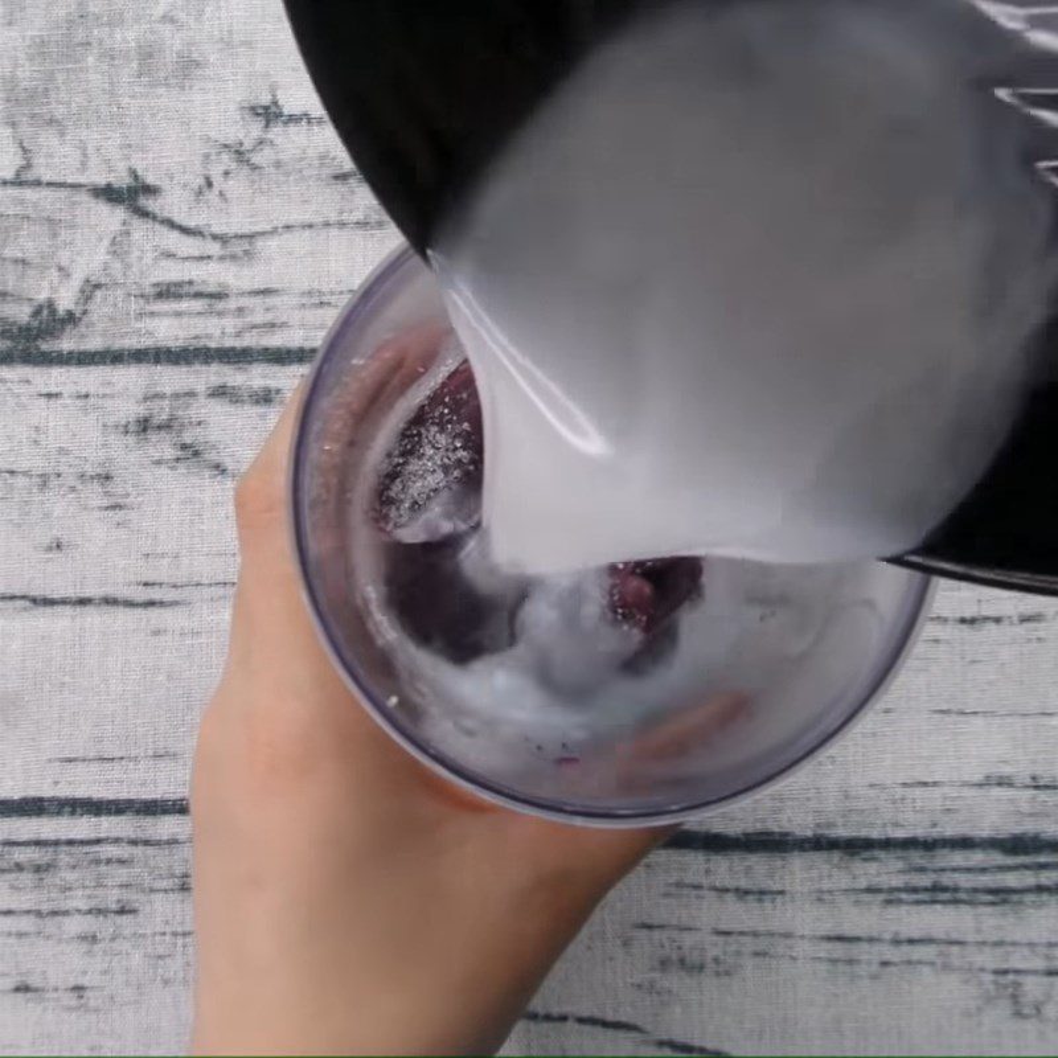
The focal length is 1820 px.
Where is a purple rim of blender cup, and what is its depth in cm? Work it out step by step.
Location: (447, 763)
Edge pixels: (294, 462), (765, 790)
Size in the image = √((765 - 294)² + (790 - 462)²) = 574 px
Real size ≈ 8.1 cm
Distance = focal length · real size / size in the image = 1820 · 8.1 / 574 = 25.7 cm
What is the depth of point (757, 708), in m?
0.28
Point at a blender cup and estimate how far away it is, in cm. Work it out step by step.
Location: (497, 640)
Edge pixels: (296, 466), (810, 757)
Size in the image = √((810 - 296)² + (757 - 466)²) = 591 px
Real size ≈ 8.9 cm
Distance = focal length · real size / size in the image = 1820 · 8.9 / 591 = 27.4 cm
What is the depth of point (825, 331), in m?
0.24
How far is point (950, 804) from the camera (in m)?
0.33
